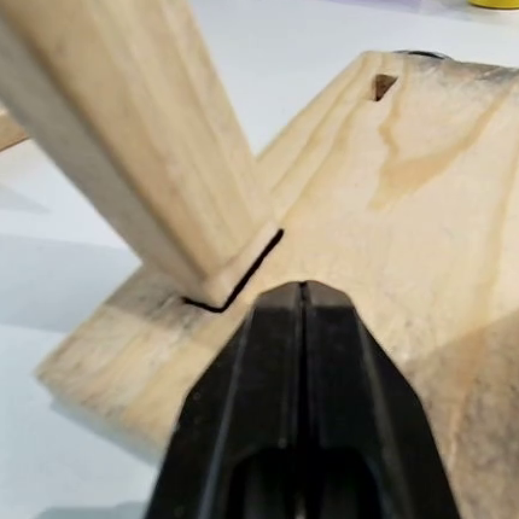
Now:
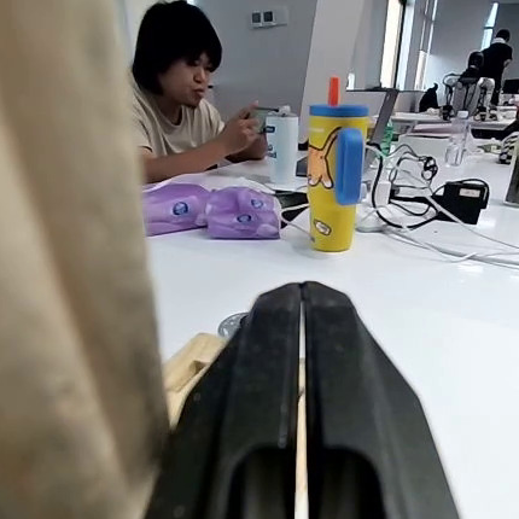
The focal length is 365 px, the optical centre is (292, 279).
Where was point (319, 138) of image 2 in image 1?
out of view
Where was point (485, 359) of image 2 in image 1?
out of view
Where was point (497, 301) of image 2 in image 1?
out of view
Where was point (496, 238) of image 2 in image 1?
out of view
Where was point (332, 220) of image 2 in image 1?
out of view
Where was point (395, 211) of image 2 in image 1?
out of view
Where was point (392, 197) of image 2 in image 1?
out of view
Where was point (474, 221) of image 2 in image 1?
out of view
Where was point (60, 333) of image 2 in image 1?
out of view
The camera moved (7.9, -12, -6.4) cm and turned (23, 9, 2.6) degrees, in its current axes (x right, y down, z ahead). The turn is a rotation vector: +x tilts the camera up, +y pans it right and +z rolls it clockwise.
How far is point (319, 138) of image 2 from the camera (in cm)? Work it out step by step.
Same point in image 1: out of view, so can't triangulate
Estimated depth ≈ 50.5 cm
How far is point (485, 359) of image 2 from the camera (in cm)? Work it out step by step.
Same point in image 1: out of view, so can't triangulate
Estimated depth ≈ 34.4 cm
